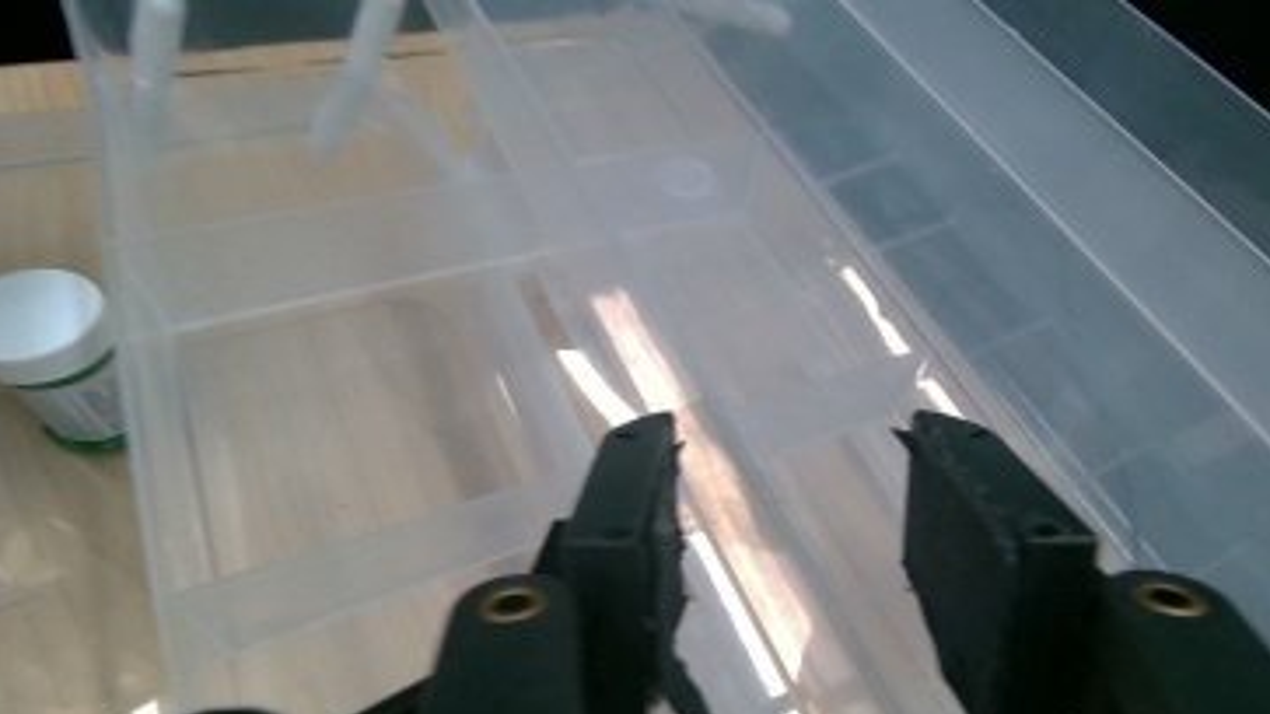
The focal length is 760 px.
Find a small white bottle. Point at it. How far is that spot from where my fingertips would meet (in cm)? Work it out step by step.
Where the fingertips would meet: pixel (789, 465), depth ≈ 11.2 cm
Small white bottle: pixel (47, 323), depth ≈ 24.0 cm
Ahead = object depth - fingertip depth = 24.0 - 11.2 = 12.8 cm
Right of the fingertips ≈ -22.5 cm
Down from the fingertips ≈ -3.7 cm
Total distance = √(ahead² + right² + down²) = √(12.8² + (-22.5)² + (-3.7)²) = 26.1 cm
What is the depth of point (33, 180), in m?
0.343
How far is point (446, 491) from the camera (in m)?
0.303
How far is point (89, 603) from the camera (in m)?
0.249
